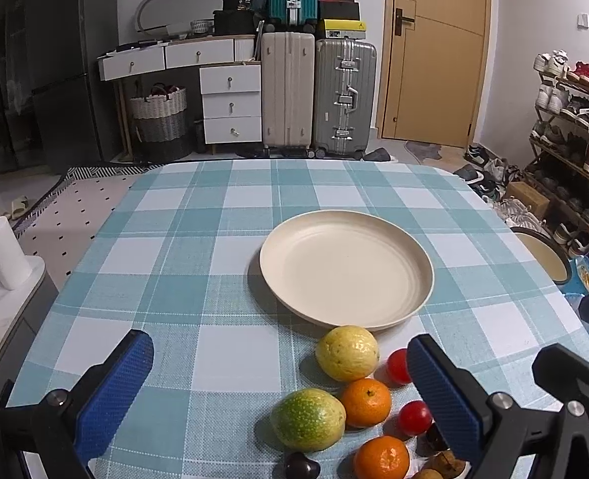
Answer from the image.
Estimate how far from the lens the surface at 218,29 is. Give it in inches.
58.3

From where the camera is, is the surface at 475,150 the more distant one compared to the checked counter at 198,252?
yes

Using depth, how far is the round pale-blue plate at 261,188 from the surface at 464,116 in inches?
not visible

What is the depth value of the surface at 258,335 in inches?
12.1

